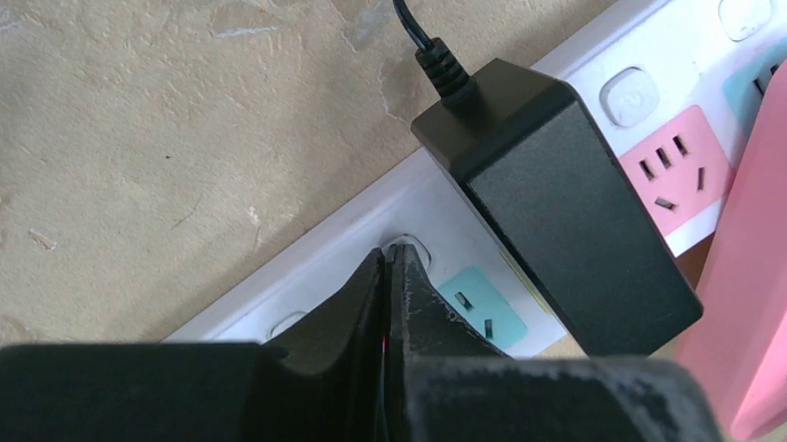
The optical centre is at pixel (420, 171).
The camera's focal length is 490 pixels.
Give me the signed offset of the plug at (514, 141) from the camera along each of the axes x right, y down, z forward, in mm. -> (18, -6, 94)
